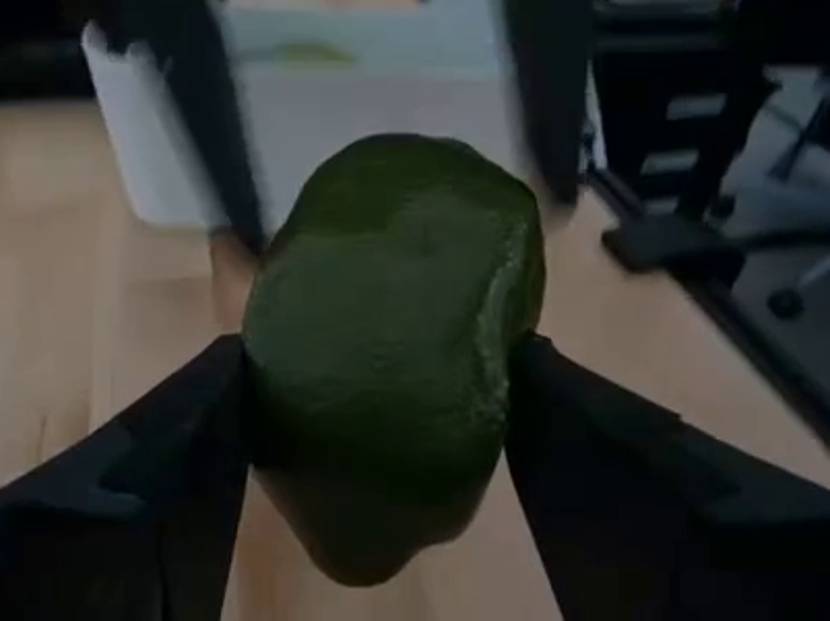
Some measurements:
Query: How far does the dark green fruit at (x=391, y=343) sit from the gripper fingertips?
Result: About 0.7 inches
